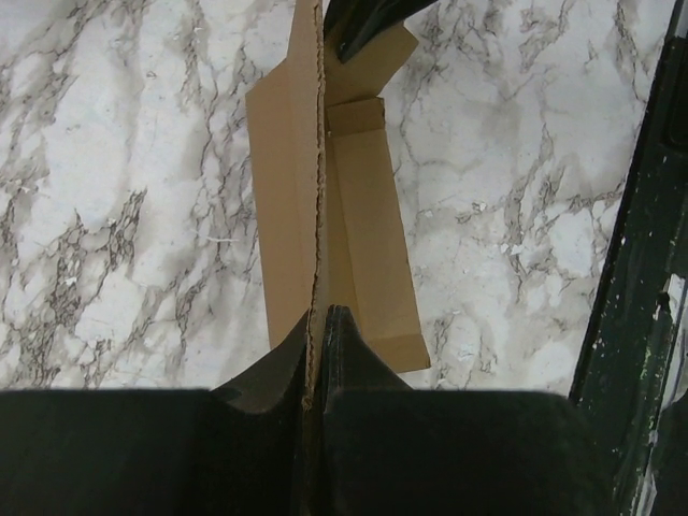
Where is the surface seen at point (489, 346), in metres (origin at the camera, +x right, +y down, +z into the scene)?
(0.112, 0.066, 0.332)

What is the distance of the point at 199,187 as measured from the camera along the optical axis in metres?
0.344

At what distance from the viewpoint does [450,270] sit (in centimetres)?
34.1

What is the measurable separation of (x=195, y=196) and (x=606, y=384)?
0.363m

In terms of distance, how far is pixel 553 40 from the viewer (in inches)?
14.97

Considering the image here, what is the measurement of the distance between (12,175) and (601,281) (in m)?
0.491

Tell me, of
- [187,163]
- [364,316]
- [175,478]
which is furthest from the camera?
[187,163]

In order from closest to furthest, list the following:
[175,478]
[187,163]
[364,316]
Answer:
[175,478] → [364,316] → [187,163]

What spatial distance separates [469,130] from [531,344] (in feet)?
0.610

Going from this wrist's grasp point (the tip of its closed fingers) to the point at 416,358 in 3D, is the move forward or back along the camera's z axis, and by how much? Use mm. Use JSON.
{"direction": "forward", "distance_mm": 173}

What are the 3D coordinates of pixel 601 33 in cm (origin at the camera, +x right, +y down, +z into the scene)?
(23.3, -21.1, 38.3)

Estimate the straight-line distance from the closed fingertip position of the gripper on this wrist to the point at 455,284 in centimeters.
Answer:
21.2

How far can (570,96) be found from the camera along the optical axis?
37.1cm

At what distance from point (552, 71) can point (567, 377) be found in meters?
0.267

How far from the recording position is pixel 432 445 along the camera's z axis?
0.101 feet

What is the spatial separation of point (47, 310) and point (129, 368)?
0.080 m

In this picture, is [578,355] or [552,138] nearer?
[578,355]

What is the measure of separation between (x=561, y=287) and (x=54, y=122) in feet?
1.454

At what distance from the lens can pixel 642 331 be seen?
0.339m

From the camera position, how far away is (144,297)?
0.328 m

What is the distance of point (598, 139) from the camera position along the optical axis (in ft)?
1.200

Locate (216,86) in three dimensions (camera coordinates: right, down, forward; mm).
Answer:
(-113, -152, 360)

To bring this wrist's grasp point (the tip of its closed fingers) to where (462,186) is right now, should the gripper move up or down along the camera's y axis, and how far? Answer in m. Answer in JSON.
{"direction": "up", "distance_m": 0.083}

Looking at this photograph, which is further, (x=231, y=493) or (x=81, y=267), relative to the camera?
(x=81, y=267)

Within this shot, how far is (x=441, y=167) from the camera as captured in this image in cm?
35.5

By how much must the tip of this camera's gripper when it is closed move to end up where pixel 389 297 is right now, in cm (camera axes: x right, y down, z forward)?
(4.0, 0.8, 18.0)

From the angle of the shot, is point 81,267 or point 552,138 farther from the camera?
point 552,138
